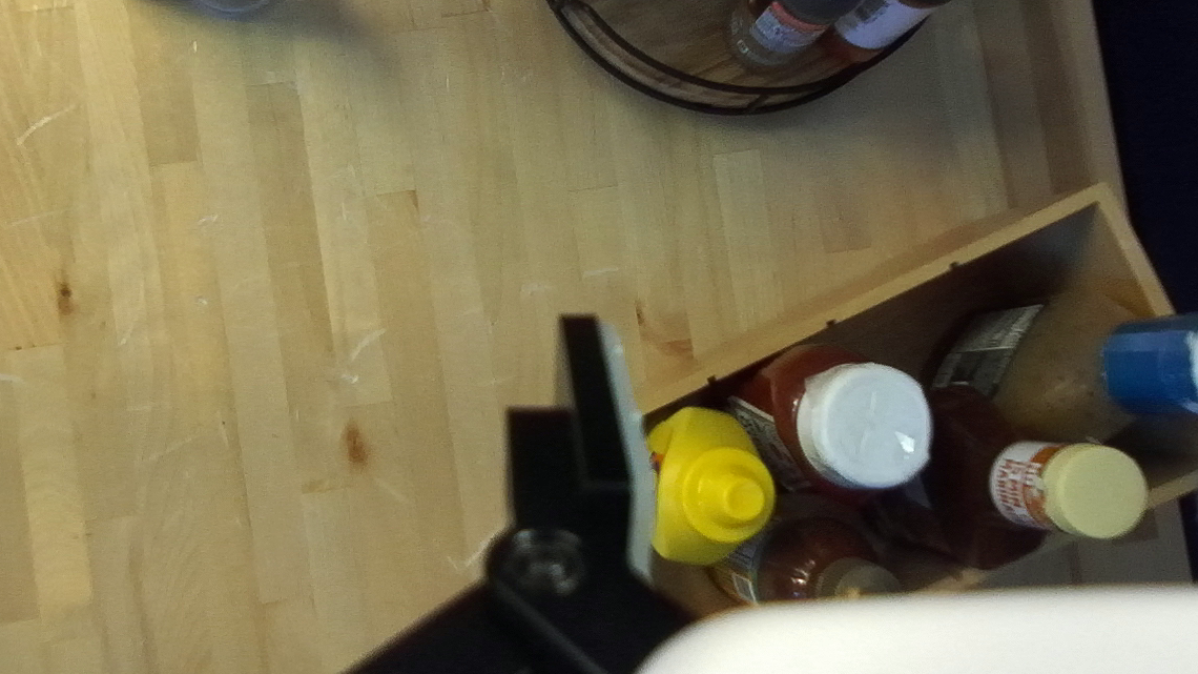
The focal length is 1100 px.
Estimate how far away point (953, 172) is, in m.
0.634
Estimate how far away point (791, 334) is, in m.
0.532
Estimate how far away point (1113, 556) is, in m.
0.631
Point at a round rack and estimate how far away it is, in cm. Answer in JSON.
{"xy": [642, 9], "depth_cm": 59.7}
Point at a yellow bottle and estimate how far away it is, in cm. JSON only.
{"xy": [713, 490], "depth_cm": 45.8}
